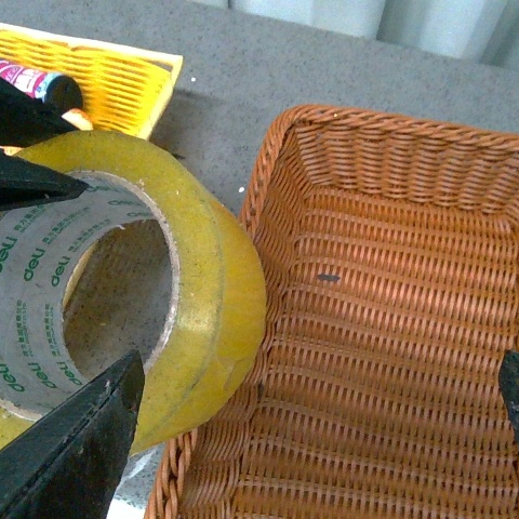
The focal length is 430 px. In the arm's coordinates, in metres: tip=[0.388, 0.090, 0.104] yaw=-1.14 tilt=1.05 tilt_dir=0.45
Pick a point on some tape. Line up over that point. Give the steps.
Tape: at (31, 318)
Going straight down, the gripper lands at: (296, 454)
Offset right in the picture ~ -0.106 m
Offset up in the picture ~ 0.035 m
Picture right, in the arm's axes = (cos(yaw), sin(yaw)) = (cos(-1.14), sin(-1.14)) = (0.418, -0.909)
Picture up, in the arm's axes = (-sin(yaw), cos(yaw)) = (0.909, 0.418)
Move = offset right * picture right + offset up * picture up = -0.106 * (0.418, -0.909) + 0.035 * (0.909, 0.418) = (-0.012, 0.111) m
Goal = tip + move = (0.388, 0.090) + (-0.012, 0.111) = (0.376, 0.201) m
Length of the move = sqrt((-0.012)**2 + 0.111**2) = 0.112 m
Lined up already (within 0.02 m)? 0.112 >= 0.02, so no
